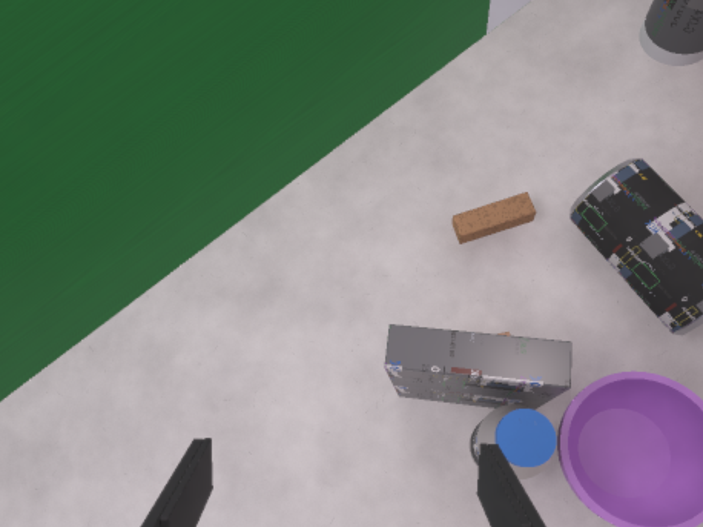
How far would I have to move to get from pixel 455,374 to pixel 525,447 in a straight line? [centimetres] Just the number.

5

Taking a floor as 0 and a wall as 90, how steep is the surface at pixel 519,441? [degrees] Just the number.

0

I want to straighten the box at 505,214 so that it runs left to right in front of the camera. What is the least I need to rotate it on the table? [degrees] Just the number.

16

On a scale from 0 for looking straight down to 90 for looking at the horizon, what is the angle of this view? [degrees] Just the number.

22

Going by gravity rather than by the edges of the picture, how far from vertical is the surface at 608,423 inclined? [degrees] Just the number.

90

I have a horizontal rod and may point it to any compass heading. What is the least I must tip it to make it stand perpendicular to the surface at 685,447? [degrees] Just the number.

35

